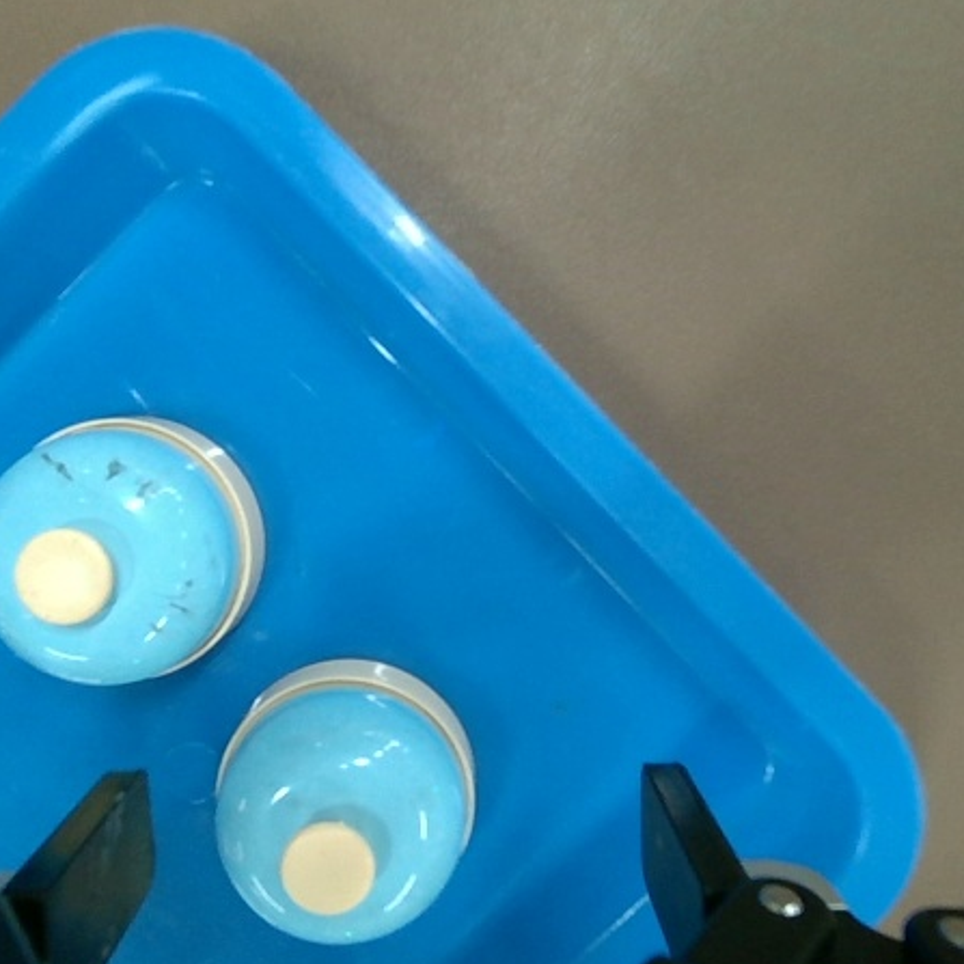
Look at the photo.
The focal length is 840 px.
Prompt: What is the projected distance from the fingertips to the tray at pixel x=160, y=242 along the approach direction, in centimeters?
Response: about 5.9 centimeters

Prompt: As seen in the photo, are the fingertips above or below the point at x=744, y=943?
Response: above

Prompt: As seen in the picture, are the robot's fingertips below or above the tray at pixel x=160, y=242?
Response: below

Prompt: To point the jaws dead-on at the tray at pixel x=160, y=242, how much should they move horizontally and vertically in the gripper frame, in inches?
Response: left: 2.4 inches and up: 4.4 inches

